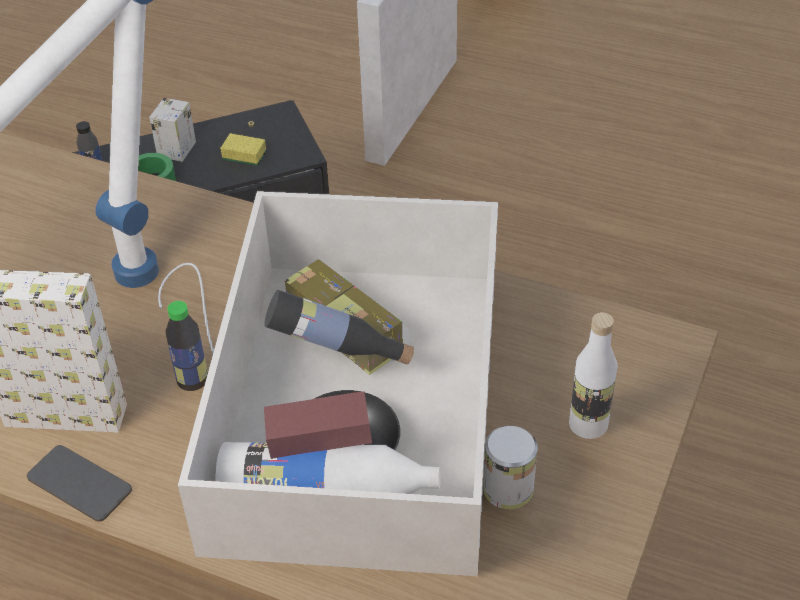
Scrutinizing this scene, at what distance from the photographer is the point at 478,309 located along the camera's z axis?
207.3 centimetres

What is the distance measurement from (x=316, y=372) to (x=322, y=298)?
0.394 feet

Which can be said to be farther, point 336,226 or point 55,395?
point 336,226

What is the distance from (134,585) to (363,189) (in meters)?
1.404

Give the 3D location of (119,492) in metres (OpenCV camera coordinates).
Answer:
(-0.415, 0.285, 1.816)

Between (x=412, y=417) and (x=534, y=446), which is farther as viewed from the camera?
(x=412, y=417)

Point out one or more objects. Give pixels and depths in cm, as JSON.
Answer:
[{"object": "box", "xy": [56, 355], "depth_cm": 178.6}]

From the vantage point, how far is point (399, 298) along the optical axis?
209.5cm

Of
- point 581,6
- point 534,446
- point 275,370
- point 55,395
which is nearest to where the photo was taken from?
point 534,446

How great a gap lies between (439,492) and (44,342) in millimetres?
613

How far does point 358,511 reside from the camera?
5.342ft

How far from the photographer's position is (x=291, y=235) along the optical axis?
2.094 meters

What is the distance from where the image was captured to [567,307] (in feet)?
6.811

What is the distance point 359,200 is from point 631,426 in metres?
0.570

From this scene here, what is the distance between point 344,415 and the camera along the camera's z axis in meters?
1.714

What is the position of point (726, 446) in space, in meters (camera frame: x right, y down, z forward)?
(0.774, 0.347, 2.913)

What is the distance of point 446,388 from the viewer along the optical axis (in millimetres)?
1952

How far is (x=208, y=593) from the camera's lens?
266.3 centimetres
